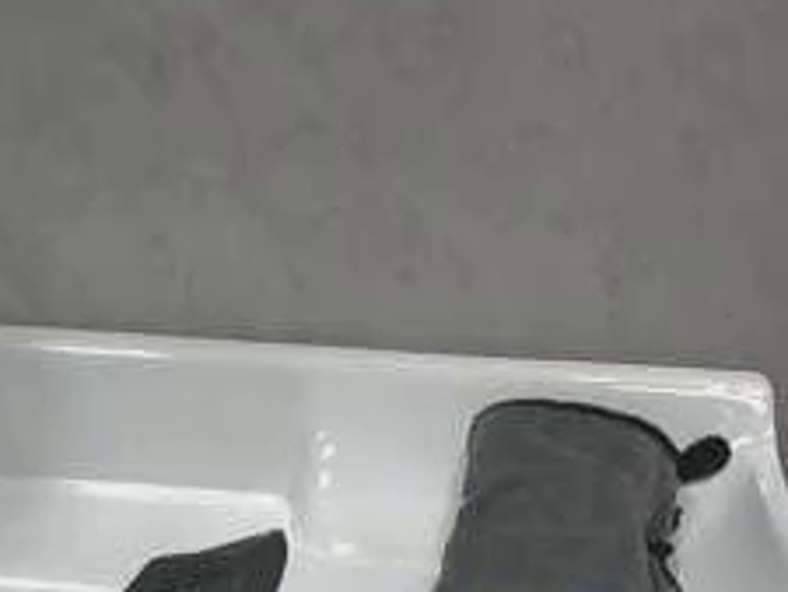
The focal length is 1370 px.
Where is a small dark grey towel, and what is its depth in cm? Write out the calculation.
Location: (569, 516)
Edges: (458, 525), (668, 562)
Size in pixels = √((668 - 458)² + (562 - 525)²) = 213 px
Physical size ≈ 8.7 cm
Distance = focal length × physical size / size in pixels = 1370 × 8.7 / 213 = 56.0 cm
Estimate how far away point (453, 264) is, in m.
0.67
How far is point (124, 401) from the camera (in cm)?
64.4
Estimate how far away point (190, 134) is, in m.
0.65
